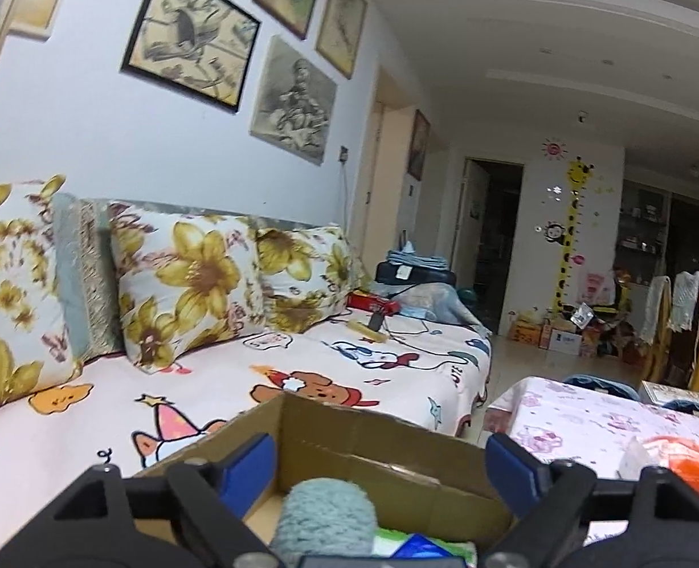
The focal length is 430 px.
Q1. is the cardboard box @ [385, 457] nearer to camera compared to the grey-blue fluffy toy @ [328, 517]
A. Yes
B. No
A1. B

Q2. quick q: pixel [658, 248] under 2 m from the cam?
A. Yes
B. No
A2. B

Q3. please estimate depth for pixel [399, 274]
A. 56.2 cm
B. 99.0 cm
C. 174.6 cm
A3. C

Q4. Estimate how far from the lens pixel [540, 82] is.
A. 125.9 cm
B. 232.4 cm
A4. B

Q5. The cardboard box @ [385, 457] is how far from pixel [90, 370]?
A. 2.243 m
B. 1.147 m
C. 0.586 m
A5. C

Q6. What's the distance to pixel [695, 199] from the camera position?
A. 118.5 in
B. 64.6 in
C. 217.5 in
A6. A

